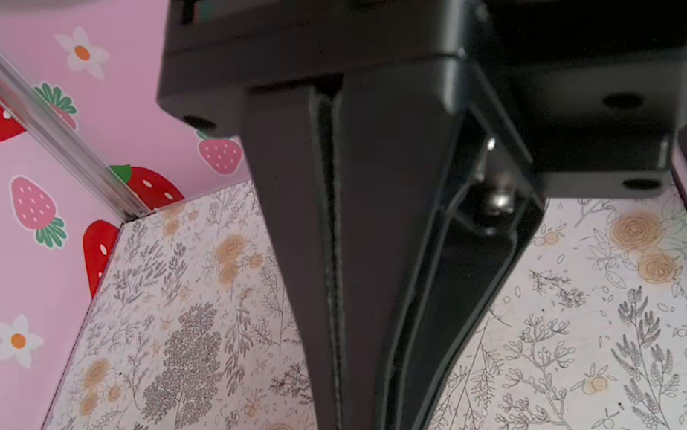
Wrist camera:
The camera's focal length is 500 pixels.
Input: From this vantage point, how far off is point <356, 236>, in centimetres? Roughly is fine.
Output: Looks like 9 centimetres.
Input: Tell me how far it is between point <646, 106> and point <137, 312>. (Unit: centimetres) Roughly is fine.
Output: I'd say 65 centimetres.
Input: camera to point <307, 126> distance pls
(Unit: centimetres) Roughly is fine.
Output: The camera is 9 centimetres from point <307, 126>.
